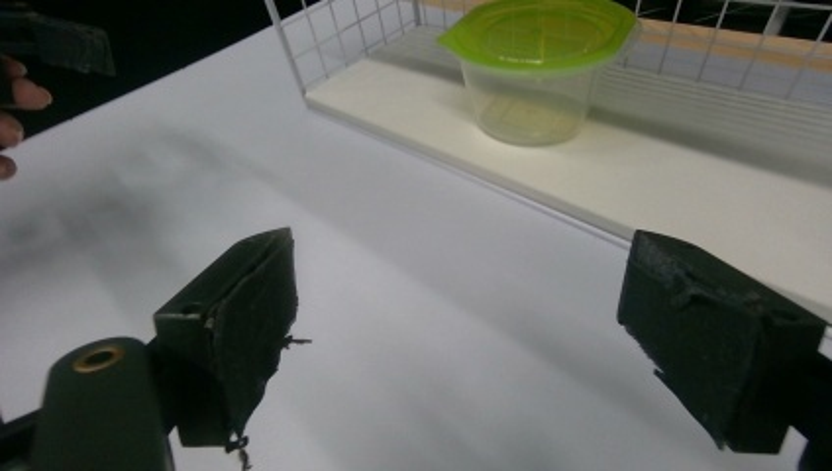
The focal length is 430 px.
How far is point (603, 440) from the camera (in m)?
0.166
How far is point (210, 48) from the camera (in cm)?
60.0
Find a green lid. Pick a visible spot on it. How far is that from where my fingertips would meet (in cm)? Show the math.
Where the fingertips would meet: at (449, 260), depth ≈ 11.2 cm
Green lid: at (558, 36), depth ≈ 25.2 cm
Ahead = object depth - fingertip depth = 25.2 - 11.2 = 14.0 cm
Right of the fingertips ≈ 7.6 cm
Down from the fingertips ≈ -12.5 cm
Total distance = √(ahead² + right² + down²) = √(14.0² + 7.6² + (-12.5)²) = 20.2 cm
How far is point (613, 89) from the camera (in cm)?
30.5
